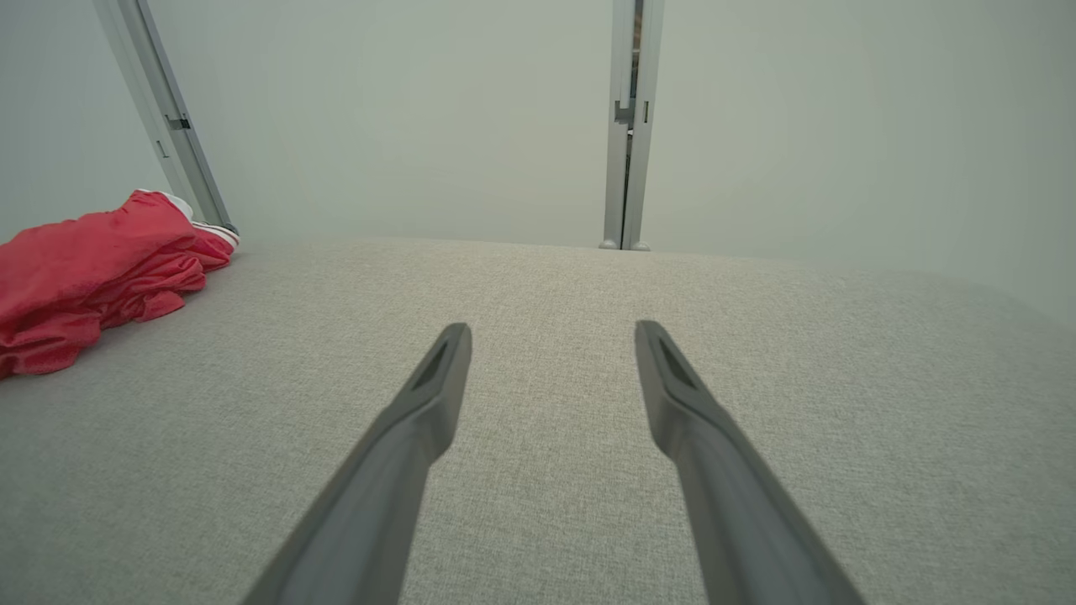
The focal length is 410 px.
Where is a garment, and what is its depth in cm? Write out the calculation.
Position in the image: (98, 271)
Opposite edges: (86, 215), (124, 322)
Size in the image = √((124 - 86)² + (322 - 215)²) = 114 px
Actual size ≈ 10.2 cm
Depth = focal length × actual size / size in the image = 410 × 10.2 / 114 = 36.7 cm
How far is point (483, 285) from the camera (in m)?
0.418
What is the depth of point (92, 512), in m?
0.229
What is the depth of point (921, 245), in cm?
71.8
